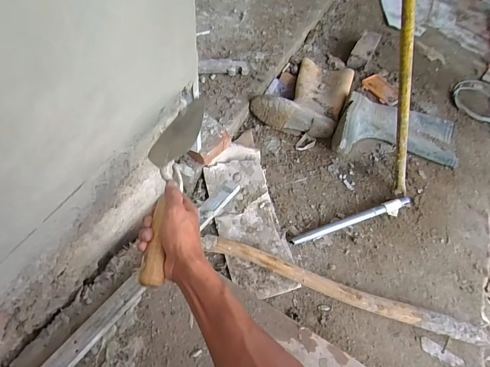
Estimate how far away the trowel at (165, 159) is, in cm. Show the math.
Opposite edges: (190, 102), (145, 286)
Real size ≈ 29.0 cm
Size in the image = √((190 - 145)² + (286 - 102)²) = 189 px
Focal length ≈ 320 px
Distance = focal length · real size / size in the image = 320 · 29.0 / 189 = 49.1 cm
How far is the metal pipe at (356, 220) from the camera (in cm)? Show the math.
Opposite edges: (290, 241), (410, 199)
Real size ≈ 31.9 cm
Size in the image = √((410 - 290)² + (241 - 199)²) = 127 px
Distance = focal length · real size / size in the image = 320 · 31.9 / 127 = 80.4 cm
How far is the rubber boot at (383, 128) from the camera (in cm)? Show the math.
Opposite edges: (331, 142), (457, 157)
Real size ≈ 38.0 cm
Size in the image = √((457 - 331)² + (157 - 142)²) = 127 px
Distance = focal length · real size / size in the image = 320 · 38.0 / 127 = 95.7 cm
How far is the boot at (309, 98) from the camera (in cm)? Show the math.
Opposite edges: (250, 101), (336, 123)
Real size ≈ 29.0 cm
Size in the image = √((336 - 250)² + (123 - 101)²) = 89 px
Distance = focal length · real size / size in the image = 320 · 29.0 / 89 = 104.3 cm
